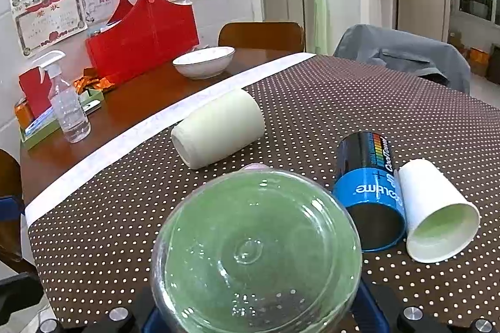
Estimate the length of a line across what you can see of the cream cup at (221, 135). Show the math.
Physical size ≈ 7.1 cm
Edge pixels: (204, 104), (232, 154)
Apparent size = √((232 - 204)² + (154 - 104)²) = 57 px
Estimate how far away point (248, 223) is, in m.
0.085
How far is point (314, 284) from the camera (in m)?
0.073
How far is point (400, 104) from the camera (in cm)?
43.6
